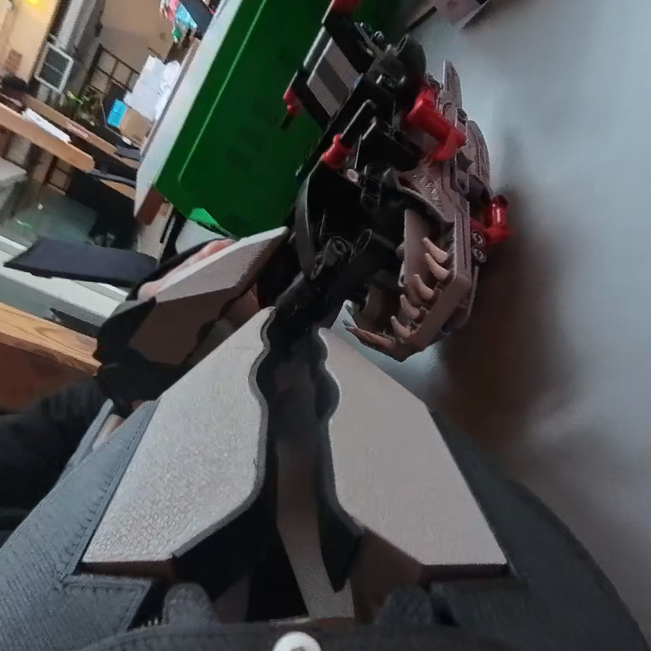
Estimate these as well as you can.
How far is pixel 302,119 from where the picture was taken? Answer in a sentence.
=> Pixel 302,119 sits about 40.9 cm away.
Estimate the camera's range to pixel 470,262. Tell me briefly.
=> 15.9 cm from the camera.
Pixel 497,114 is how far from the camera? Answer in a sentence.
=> I'd say 24.6 cm.
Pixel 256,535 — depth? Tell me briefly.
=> 6.9 cm.
